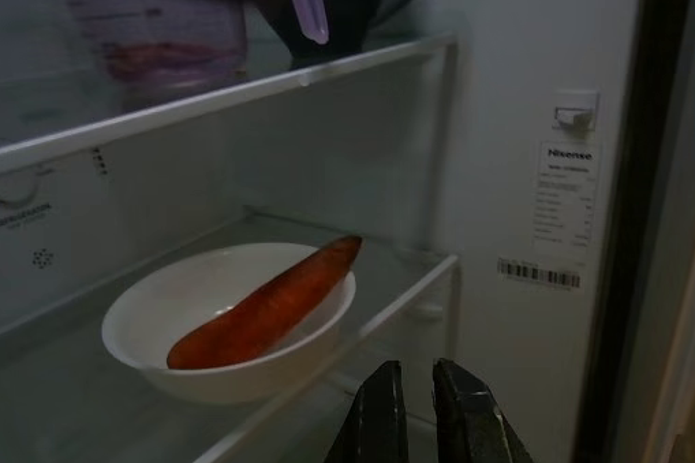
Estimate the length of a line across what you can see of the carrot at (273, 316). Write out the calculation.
Physical span ≈ 3.3 cm
Edge pixels: (256, 290), (286, 335)
Apparent span = √((286 - 256)² + (335 - 290)²) = 54 px
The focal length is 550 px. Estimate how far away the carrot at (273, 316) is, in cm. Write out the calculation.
Distance from the camera = focal length · physical span / apparent span = 550 · 3.3 / 54 = 33.6 cm
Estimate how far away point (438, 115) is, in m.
0.426
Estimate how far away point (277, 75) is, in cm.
27.6
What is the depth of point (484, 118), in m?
0.409
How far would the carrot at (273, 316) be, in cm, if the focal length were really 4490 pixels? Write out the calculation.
Distance from the camera = focal length · physical span / apparent span = 4490 · 3.3 / 54 = 274.4 cm
